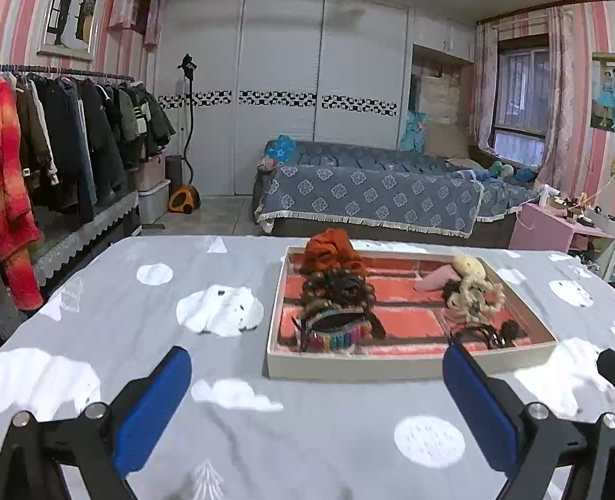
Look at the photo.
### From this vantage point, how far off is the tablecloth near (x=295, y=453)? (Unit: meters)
0.200 m.

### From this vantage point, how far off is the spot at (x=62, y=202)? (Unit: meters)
1.265 m.

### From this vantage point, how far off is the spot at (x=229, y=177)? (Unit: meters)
3.529 m.

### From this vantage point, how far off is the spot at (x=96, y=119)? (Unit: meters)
1.334 m.

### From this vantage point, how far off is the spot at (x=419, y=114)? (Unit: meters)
3.400 m.

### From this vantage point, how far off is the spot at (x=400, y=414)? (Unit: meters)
0.237 m.

